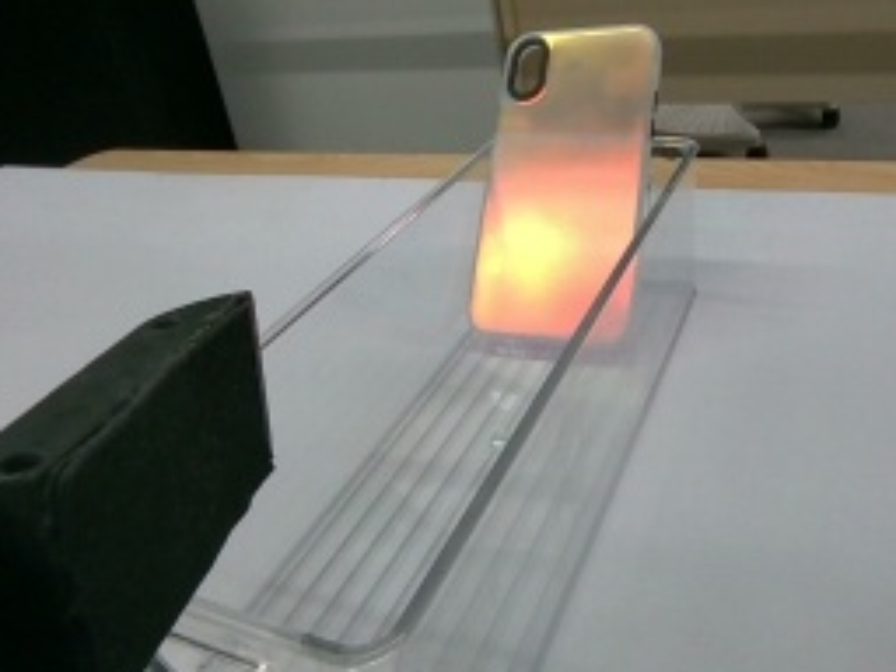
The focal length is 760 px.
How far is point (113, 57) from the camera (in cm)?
150.8
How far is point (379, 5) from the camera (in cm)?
157.3
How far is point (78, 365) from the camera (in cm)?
37.1
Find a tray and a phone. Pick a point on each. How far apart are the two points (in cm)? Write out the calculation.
Tray: pixel (386, 586), depth ≈ 23.4 cm
Phone: pixel (572, 141), depth ≈ 33.9 cm
Difference in the image plane ≈ 16.6 cm
Depth difference = 33.9 - 23.4 = 10.5 cm
Total distance = √(difference in the image plane² + depth difference²) = √(16.6² + 10.5²) = 19.6 cm
